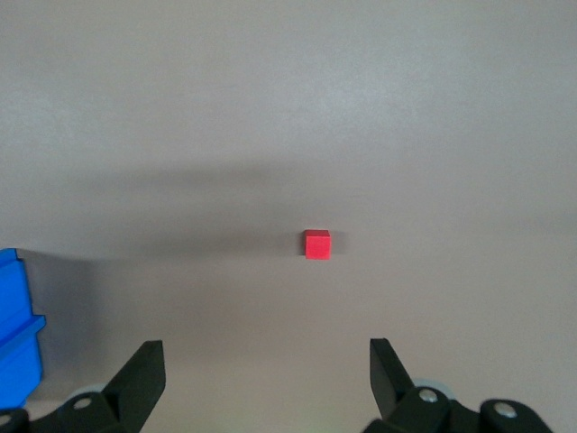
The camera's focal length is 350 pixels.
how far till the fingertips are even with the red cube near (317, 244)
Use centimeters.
Approximately 34.1 cm.
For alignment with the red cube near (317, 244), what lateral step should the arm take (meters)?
About 0.054 m to the right, I think.
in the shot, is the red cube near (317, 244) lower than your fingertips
No.
